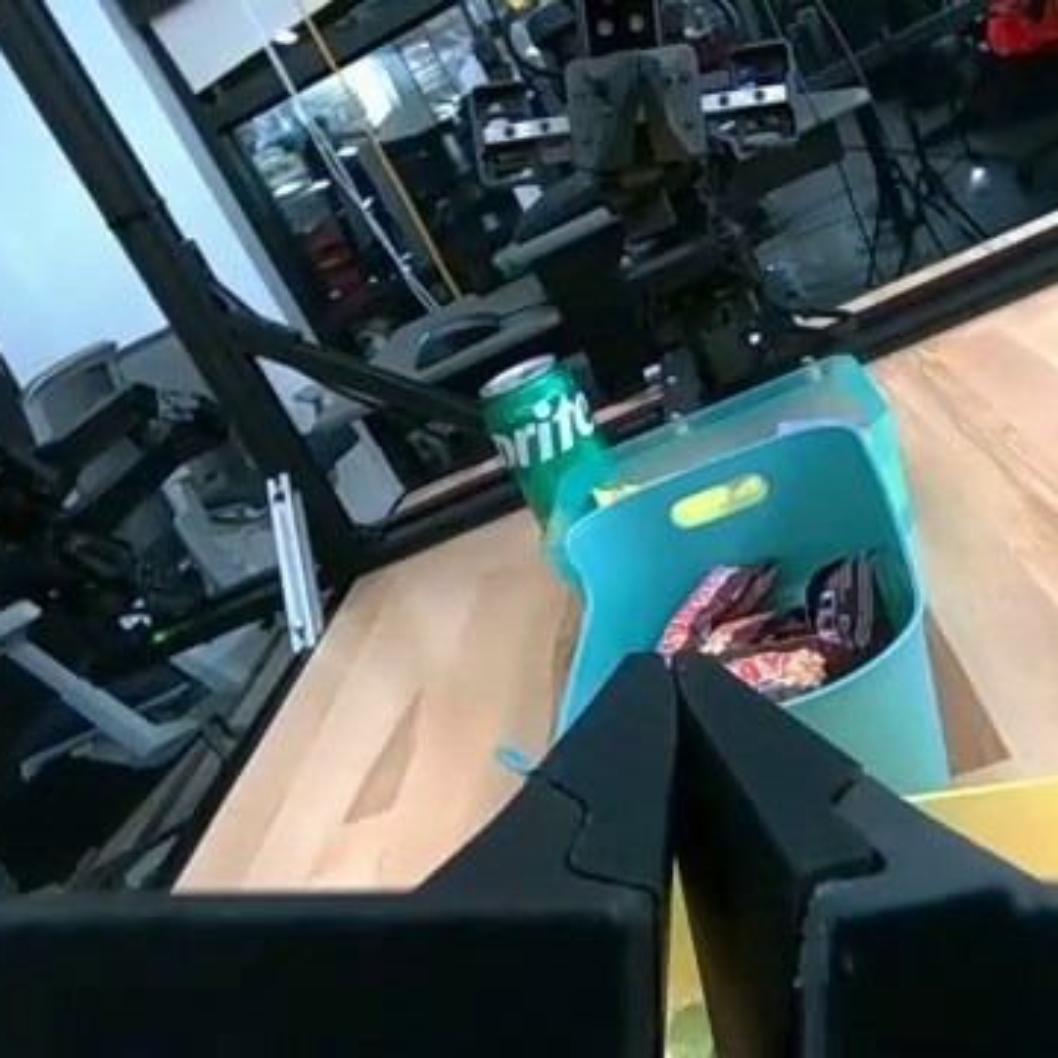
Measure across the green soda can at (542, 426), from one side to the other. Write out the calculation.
Actual size ≈ 7.8 cm
Edges: (509, 368), (569, 472)
Size in the image = √((569 − 509)² + (472 − 368)²) = 120 px
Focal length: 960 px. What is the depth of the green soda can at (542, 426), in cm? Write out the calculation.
Distance = focal length × actual size / size in the image = 960 × 7.8 / 120 = 62.4 cm
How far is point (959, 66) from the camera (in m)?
3.524
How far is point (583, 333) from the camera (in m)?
1.191
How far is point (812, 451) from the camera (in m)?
0.434
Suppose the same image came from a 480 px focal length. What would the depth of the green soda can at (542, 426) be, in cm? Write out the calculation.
Distance = focal length × actual size / size in the image = 480 × 7.8 / 120 = 31.2 cm
